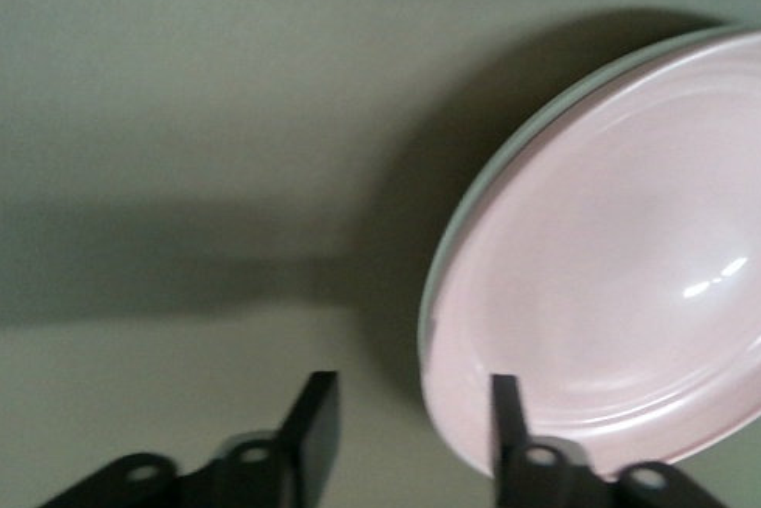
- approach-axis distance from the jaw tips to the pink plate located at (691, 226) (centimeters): 5.9
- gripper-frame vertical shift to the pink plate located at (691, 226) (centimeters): up: 4.8
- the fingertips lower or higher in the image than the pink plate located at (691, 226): lower
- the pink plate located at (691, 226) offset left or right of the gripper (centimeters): right: 9.8
